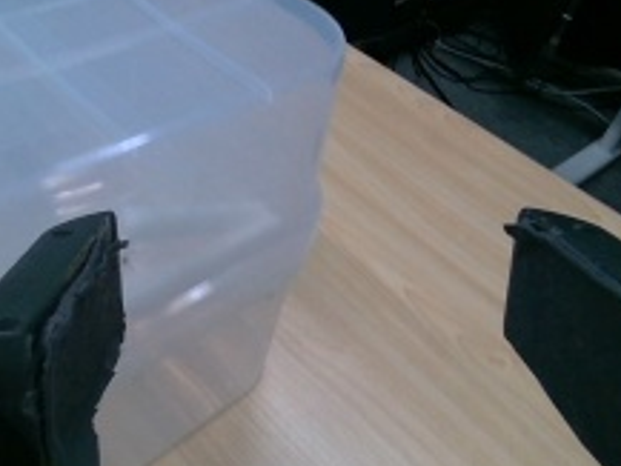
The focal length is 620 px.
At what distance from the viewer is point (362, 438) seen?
29.6 centimetres

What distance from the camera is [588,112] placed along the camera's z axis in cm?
182.4

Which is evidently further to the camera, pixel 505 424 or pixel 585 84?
pixel 585 84

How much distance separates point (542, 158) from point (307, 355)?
1.48m

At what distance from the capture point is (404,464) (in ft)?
0.96

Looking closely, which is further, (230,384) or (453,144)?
(453,144)

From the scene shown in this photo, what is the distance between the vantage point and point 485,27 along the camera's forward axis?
210.9 cm

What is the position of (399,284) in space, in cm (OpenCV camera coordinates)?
(5.0, 2.9, 36.7)

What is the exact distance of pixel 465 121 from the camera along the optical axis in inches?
19.77

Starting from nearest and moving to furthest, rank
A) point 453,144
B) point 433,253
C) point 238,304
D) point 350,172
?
point 238,304, point 433,253, point 350,172, point 453,144

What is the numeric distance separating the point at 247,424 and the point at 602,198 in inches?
58.41

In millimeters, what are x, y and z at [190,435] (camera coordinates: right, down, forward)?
(-54, 91, 280)

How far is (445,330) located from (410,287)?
32 millimetres

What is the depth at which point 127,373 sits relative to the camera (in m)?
0.21

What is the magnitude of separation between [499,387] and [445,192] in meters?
0.15

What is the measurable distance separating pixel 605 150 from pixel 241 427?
1.61 metres

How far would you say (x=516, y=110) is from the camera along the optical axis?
1.80 m

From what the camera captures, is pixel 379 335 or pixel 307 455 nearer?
pixel 307 455

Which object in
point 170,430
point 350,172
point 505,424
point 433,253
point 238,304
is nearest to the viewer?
point 238,304

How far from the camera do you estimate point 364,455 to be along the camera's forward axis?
290mm

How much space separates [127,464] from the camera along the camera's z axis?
25.2cm

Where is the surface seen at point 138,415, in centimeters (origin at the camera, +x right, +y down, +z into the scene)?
(-6.5, 6.9, 23.5)

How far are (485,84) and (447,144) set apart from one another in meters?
1.49
